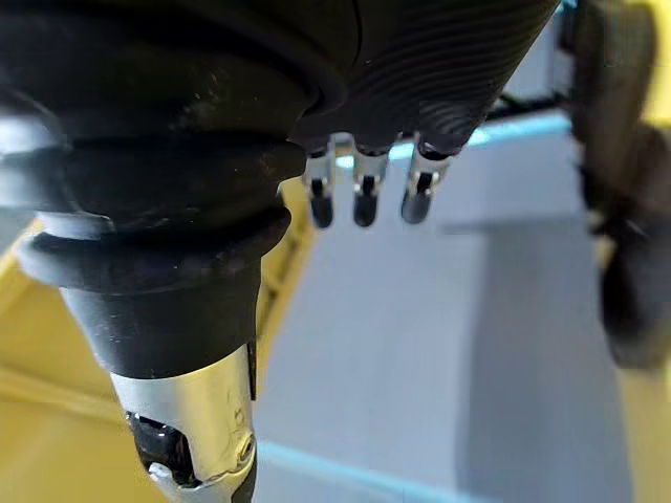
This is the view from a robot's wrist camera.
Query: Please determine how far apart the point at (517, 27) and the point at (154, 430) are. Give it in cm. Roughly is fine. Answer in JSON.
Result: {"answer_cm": 11}
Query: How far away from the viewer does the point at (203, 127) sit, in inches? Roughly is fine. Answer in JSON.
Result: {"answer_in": 2}
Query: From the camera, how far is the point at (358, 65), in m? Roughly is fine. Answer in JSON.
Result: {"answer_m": 0.07}
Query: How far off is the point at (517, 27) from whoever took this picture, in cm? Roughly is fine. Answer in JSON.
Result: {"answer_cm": 6}
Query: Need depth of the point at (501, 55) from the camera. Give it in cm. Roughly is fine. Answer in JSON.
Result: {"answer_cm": 7}
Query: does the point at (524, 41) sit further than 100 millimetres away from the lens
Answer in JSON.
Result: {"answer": false}
